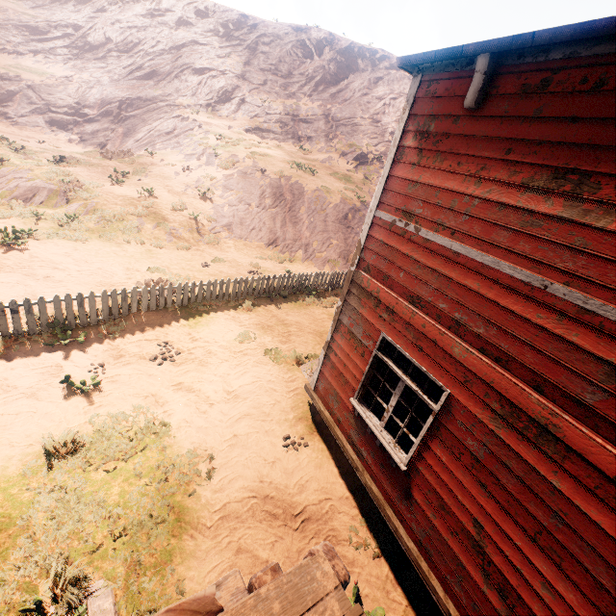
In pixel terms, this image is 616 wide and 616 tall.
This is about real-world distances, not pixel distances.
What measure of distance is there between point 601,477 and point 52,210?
19.2m

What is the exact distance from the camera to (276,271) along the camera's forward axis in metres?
15.1

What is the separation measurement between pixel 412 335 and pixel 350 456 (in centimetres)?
264

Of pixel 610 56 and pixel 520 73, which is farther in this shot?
pixel 520 73

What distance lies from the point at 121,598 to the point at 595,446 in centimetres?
561

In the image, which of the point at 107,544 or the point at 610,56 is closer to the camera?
the point at 610,56

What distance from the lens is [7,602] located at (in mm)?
3611

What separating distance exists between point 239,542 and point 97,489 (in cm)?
241

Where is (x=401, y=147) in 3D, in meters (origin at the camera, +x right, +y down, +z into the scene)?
(1.45, -2.48, 4.77)

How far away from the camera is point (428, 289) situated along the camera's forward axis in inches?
170

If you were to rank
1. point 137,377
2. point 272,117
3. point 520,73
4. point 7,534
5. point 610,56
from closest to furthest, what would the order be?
point 610,56 → point 520,73 → point 7,534 → point 137,377 → point 272,117

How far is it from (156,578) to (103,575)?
2.19 ft

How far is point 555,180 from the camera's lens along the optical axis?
3035mm

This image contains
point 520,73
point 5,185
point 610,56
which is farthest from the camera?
point 5,185

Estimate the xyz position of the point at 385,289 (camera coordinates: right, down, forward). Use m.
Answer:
(1.26, -0.31, 5.02)

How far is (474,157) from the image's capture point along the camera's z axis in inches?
148

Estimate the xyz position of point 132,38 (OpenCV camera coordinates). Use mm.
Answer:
(-21743, -33419, 38125)

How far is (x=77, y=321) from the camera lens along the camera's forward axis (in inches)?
319

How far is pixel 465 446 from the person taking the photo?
150 inches

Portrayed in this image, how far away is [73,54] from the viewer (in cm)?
3684

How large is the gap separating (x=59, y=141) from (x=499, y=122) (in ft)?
118

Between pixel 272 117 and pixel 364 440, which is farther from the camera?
pixel 272 117

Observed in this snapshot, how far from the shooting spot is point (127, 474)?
17.1 feet
